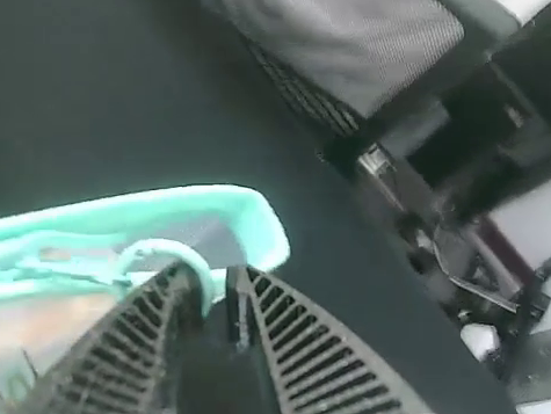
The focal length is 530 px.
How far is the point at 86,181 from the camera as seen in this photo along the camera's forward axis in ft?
1.30

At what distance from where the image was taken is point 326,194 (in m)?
0.53

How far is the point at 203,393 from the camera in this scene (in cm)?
36.3

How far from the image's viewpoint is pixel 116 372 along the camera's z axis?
0.311 feet

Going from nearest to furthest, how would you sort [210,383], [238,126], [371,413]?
[371,413]
[210,383]
[238,126]

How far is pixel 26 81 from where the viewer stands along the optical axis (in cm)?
41.3

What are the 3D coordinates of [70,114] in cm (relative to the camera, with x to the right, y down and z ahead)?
(-16.4, -7.4, 41.9)

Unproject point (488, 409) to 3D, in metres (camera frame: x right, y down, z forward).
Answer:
(0.196, 0.186, 0.490)

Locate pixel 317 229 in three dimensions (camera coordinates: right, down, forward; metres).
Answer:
(0.039, 0.021, 0.497)

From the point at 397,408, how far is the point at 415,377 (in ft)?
1.34

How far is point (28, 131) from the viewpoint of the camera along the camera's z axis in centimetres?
39.2

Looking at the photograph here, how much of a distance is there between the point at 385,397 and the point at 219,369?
11.93 inches

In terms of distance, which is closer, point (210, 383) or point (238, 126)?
point (210, 383)

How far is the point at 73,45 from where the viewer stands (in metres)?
0.46

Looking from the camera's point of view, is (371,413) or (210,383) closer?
(371,413)

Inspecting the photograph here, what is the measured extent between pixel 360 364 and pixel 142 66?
438 millimetres

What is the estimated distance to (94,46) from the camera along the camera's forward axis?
0.47 metres

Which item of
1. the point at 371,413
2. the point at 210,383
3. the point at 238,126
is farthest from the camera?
the point at 238,126

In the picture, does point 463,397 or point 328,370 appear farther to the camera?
point 463,397

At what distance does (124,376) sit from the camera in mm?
94

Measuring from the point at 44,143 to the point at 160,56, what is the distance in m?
0.16

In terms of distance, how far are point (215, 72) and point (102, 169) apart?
18.0cm

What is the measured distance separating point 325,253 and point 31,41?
31.2 cm
